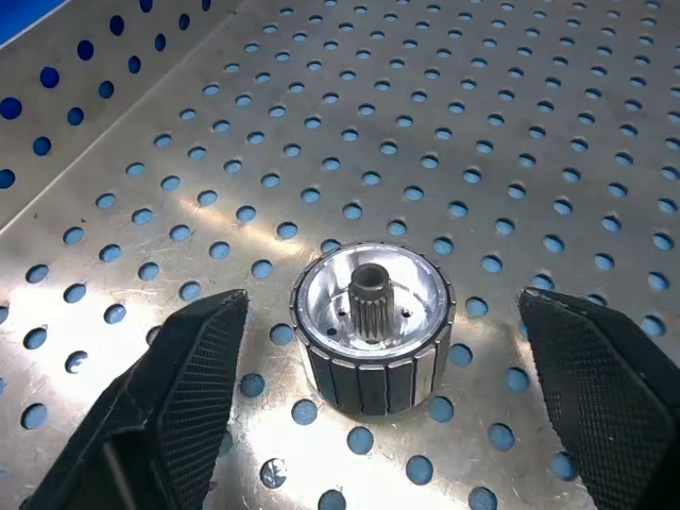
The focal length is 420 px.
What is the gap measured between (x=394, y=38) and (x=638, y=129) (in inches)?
4.39

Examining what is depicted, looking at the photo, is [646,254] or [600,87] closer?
[646,254]

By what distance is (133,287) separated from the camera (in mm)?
134

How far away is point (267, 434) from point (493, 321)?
70 millimetres

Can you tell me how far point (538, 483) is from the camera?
0.327 feet

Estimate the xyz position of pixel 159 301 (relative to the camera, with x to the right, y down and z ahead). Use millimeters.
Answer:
(-53, 15, 129)

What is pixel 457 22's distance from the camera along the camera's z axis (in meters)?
0.208

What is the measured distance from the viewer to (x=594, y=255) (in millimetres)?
135

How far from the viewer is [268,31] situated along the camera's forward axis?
207 mm

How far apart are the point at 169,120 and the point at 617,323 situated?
0.553 feet

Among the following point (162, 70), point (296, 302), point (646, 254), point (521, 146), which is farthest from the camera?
point (162, 70)

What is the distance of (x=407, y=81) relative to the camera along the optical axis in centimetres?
18.3

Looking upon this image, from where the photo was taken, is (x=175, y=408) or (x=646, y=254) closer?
(x=175, y=408)

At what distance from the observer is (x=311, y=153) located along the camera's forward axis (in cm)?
16.2

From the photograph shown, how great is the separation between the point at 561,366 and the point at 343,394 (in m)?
0.046

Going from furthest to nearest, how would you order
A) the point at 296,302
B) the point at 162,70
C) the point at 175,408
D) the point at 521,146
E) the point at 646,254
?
the point at 162,70 > the point at 521,146 > the point at 646,254 > the point at 296,302 > the point at 175,408

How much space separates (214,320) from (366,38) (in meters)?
0.171

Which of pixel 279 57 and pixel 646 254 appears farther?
pixel 279 57

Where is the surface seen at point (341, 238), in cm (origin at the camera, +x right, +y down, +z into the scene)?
(0.2, -0.5, 14.0)

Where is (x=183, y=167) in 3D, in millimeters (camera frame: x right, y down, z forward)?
(-57, -32, 159)

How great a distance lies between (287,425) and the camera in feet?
0.359

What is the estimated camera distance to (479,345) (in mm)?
119

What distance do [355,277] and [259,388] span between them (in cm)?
4.6
